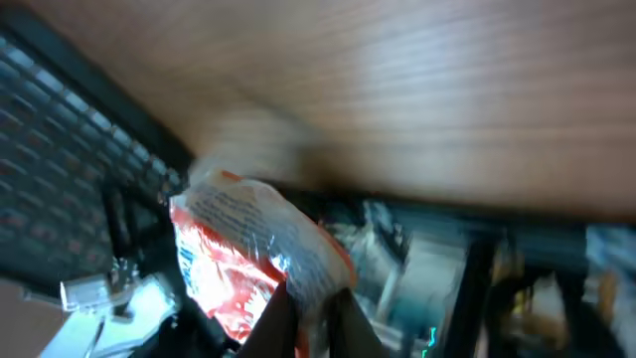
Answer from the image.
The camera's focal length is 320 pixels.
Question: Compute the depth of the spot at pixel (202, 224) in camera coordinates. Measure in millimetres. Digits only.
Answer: 111

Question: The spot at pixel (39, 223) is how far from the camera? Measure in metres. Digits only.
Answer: 0.397

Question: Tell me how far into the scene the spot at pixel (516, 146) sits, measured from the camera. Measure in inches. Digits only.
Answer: 8.8

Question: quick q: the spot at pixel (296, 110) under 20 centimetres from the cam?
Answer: no

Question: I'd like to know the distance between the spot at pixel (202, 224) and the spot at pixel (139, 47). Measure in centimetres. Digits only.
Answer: 30.4

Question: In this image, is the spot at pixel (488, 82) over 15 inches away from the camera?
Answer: no

